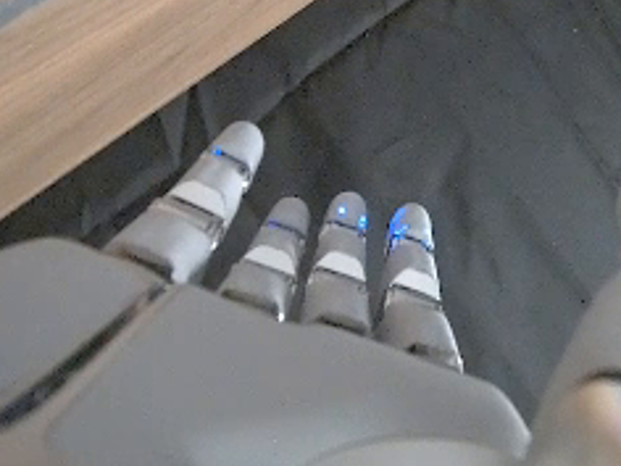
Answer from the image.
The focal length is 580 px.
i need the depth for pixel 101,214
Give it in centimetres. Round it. 54 cm
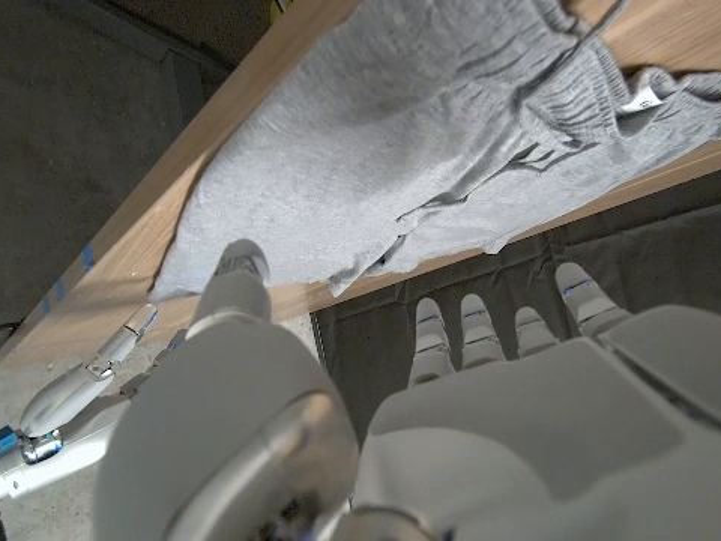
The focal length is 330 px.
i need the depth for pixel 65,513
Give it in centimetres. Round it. 73 cm
